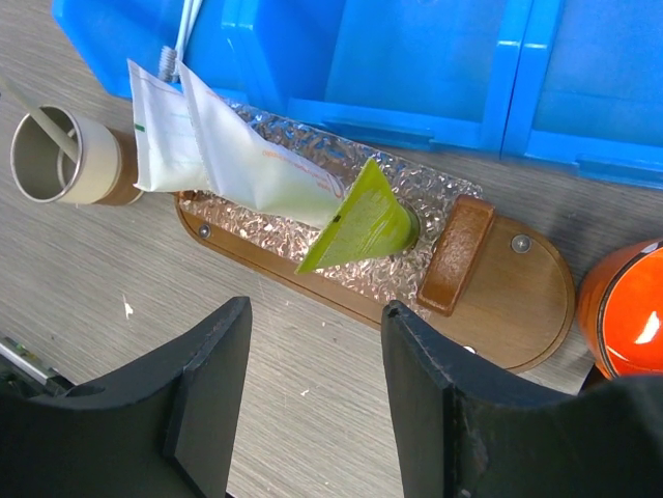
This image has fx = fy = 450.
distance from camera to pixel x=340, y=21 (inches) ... 14
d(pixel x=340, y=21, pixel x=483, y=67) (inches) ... 5
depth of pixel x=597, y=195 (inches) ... 11
